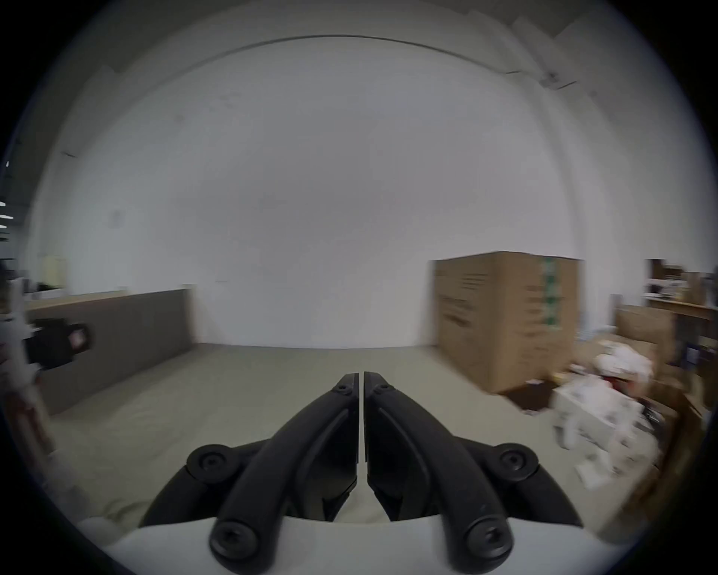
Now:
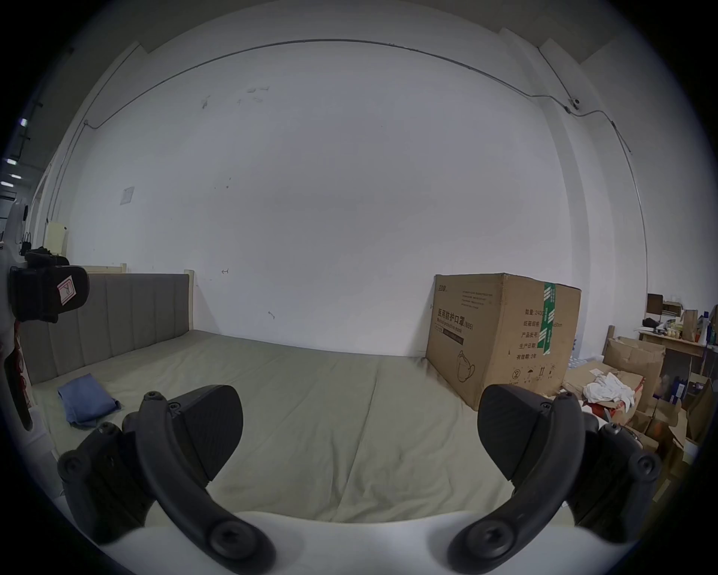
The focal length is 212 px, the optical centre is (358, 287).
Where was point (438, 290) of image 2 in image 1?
[436, 276]
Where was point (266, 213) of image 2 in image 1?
[257, 219]
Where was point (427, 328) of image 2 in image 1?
[431, 315]
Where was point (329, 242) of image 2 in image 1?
[323, 240]
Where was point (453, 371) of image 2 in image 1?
[460, 356]
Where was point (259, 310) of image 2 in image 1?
[262, 317]
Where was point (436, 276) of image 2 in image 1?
[433, 262]
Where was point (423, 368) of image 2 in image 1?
[433, 356]
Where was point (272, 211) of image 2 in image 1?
[262, 217]
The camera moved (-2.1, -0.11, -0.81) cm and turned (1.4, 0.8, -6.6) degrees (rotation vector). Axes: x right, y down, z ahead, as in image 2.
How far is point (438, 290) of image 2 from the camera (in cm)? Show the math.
Match in image 1: (436, 276)
Lens distortion: small
Without the rotation = (436, 276) rotated by (-1.4, -0.8, 6.6) degrees = (433, 290)
Shift in x = 433 − 438 = -5 px, too small to triangulate
Estimated depth ≈ 114.9 cm
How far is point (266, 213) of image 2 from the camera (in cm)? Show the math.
Match in image 1: (257, 219)
Lens distortion: too large to triangulate
Estimated depth ≈ 112.2 cm
